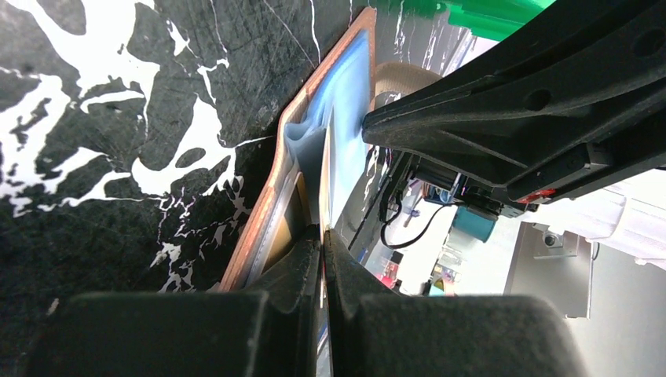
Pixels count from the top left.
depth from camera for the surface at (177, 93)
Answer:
7.6 cm
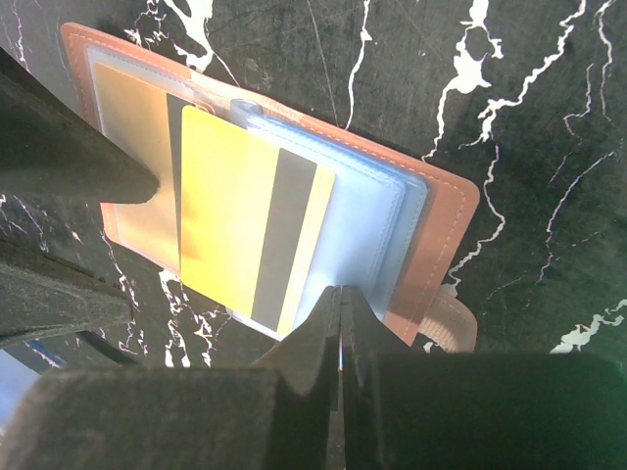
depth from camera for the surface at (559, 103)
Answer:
9.5 cm
